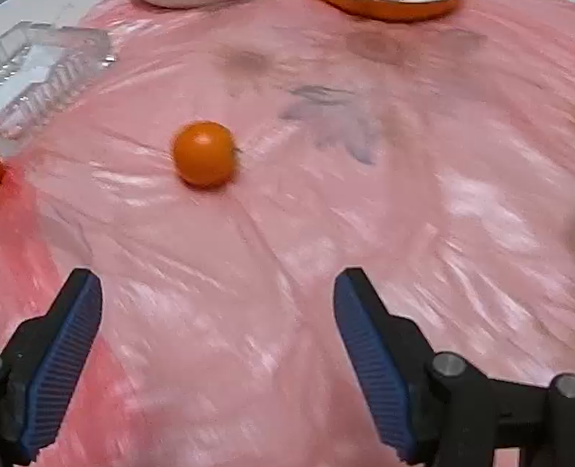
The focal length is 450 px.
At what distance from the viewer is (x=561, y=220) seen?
0.751 feet

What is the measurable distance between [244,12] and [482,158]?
247 mm

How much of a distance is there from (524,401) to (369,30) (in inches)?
13.65

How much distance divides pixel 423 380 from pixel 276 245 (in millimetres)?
155

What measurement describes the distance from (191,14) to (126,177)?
20.3 centimetres

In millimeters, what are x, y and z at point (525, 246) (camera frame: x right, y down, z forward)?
(130, 12, 221)

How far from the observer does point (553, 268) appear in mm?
212

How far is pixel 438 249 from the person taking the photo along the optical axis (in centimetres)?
22.3

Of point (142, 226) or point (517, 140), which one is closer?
point (142, 226)

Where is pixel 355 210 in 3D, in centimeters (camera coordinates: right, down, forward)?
(3.7, -1.2, 24.0)

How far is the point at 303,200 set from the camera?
0.25m

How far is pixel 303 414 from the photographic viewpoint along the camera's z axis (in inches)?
6.93

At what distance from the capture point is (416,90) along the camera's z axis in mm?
299

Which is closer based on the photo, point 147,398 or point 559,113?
point 147,398

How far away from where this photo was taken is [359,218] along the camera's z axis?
0.24 metres

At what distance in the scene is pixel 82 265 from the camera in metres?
0.22

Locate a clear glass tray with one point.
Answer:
(18, 86)

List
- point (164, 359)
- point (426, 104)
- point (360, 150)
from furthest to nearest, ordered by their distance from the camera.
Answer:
point (426, 104)
point (360, 150)
point (164, 359)
